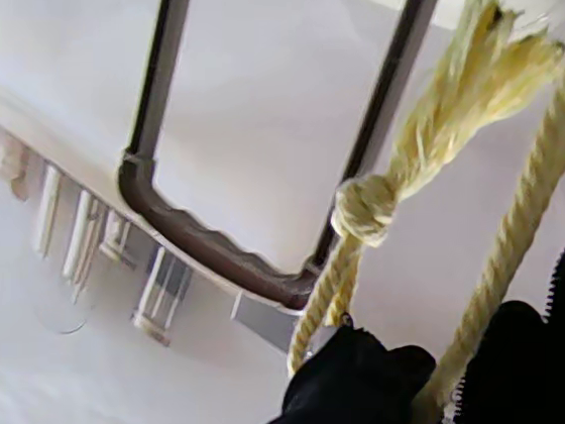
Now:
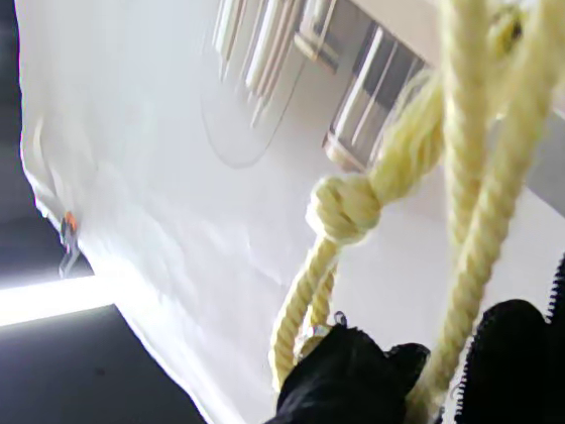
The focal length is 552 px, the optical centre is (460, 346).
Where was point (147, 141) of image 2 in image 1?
out of view
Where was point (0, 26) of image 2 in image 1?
out of view
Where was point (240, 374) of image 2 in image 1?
out of view
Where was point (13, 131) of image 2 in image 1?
out of view
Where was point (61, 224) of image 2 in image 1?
out of view
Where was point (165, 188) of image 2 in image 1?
out of view
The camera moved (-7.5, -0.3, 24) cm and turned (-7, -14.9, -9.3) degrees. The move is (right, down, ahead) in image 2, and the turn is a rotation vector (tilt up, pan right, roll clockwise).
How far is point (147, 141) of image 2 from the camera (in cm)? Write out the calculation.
In image 1: out of view, so can't triangulate
Depth by eye ≈ 58.4 cm
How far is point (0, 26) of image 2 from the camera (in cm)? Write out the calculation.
In image 1: out of view, so can't triangulate
Depth by eye ≈ 241.2 cm
